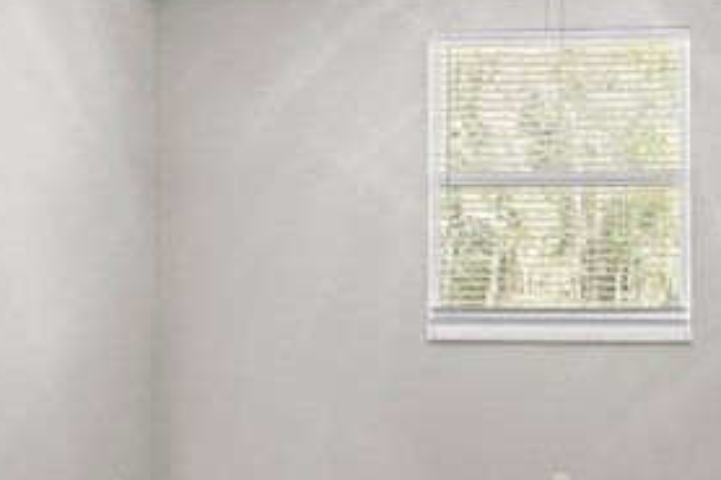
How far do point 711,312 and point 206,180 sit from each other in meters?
2.42

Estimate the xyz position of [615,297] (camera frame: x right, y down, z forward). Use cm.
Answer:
(118, 26, 401)

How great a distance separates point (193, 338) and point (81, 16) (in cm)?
148

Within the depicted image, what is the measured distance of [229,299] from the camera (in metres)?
4.37

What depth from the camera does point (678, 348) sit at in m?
3.85

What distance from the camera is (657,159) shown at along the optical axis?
13.1ft

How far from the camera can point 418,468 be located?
4.11m

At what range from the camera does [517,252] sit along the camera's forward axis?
4143 mm

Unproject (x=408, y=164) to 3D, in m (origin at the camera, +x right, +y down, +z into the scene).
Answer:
(0.23, -0.35, 4.20)

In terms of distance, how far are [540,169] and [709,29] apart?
3.28 ft

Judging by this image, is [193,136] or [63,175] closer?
[63,175]

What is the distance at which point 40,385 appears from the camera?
11.8 ft

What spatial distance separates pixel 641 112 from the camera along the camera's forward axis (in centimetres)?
403

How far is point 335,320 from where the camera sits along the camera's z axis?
424 cm

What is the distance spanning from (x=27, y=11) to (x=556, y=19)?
2.16 meters

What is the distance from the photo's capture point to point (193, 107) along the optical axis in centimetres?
447

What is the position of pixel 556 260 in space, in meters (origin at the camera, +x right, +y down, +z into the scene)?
(0.91, 0.10, 4.10)

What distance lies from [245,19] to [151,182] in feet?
2.90

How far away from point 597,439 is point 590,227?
978mm
